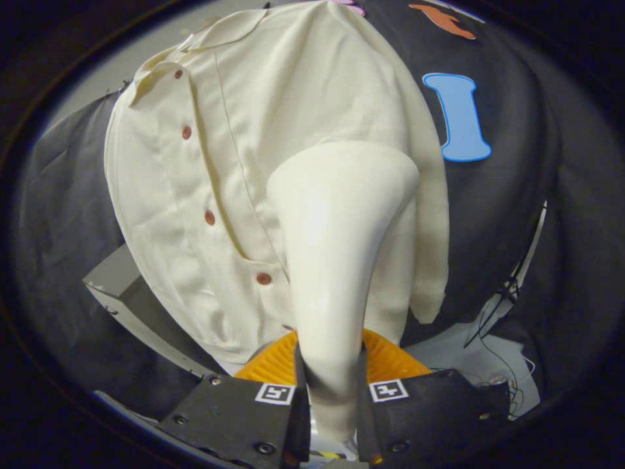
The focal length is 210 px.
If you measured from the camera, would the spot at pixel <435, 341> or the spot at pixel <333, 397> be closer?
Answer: spot at pixel <333, 397>
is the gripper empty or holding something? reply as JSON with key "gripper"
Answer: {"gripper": "holding something"}
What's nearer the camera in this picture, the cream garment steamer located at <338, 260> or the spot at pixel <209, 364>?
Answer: cream garment steamer located at <338, 260>
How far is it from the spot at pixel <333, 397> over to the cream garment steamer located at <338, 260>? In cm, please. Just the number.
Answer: 9.1
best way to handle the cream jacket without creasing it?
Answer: lift gently by the shoulders
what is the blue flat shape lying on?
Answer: The blue shape is on the dark fabric surface, to the right of the jacket.
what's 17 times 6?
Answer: 17 times 6 is 102.
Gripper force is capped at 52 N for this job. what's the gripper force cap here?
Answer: 52 N
